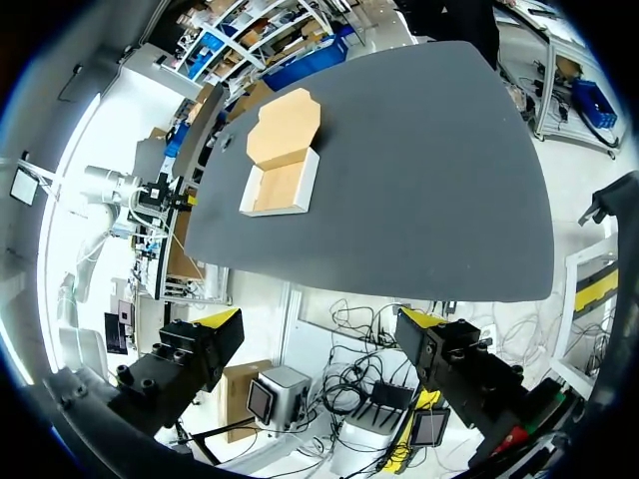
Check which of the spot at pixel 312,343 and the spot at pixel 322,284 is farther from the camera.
spot at pixel 312,343
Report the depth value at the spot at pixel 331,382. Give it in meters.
0.933
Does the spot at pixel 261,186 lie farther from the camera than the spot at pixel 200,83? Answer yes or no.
No.
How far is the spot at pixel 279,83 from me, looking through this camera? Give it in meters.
2.159
